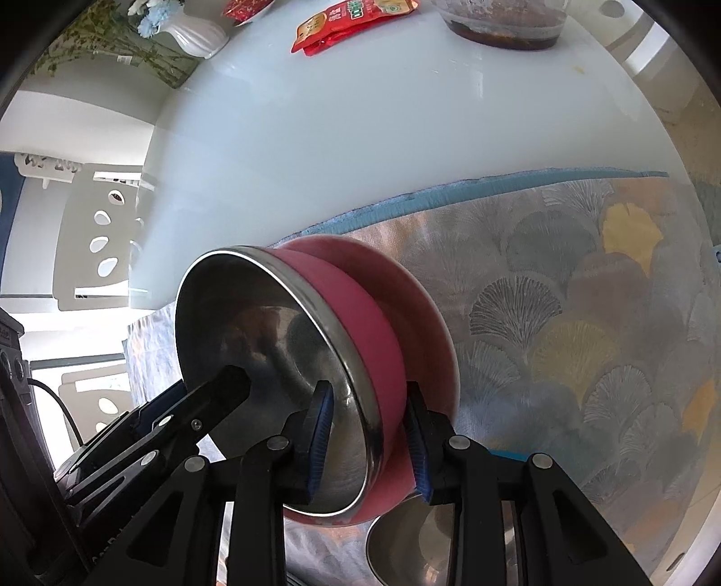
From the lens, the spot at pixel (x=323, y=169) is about 8 inches away.
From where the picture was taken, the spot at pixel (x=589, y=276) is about 5 inches away.
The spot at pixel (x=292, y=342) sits 7 inches from the camera.
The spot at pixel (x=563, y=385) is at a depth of 5 inches.
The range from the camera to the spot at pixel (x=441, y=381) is 5 inches.
